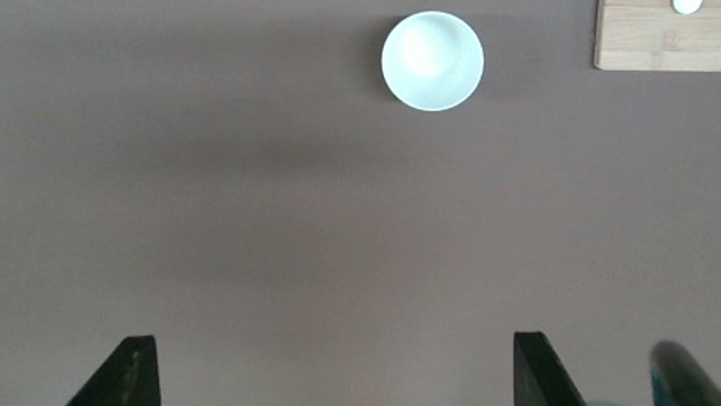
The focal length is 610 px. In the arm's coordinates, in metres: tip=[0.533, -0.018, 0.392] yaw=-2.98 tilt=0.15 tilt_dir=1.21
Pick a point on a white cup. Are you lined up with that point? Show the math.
White cup: at (431, 53)
Going straight down, the gripper lands at: (391, 81)
Offset right in the image ≈ 0.036 m
Offset up in the image ≈ 0.027 m
Image right, in the arm's axes = (cos(yaw), sin(yaw)) = (cos(-2.98), sin(-2.98)) = (-0.987, -0.161)
Image up, in the arm's axes = (-sin(yaw), cos(yaw)) = (0.161, -0.987)
Move = offset right * image right + offset up * image up = 0.036 * (-0.987, -0.161) + 0.027 * (0.161, -0.987) = (-0.031, -0.032) m
Goal = tip + move = (0.533, -0.018) + (-0.031, -0.032) = (0.502, -0.050) m
Length of the move = sqrt((-0.031)^2 + (-0.032)^2) = 0.045 m
Lined up (within 0.02 m)? 0.045 >= 0.02, so no
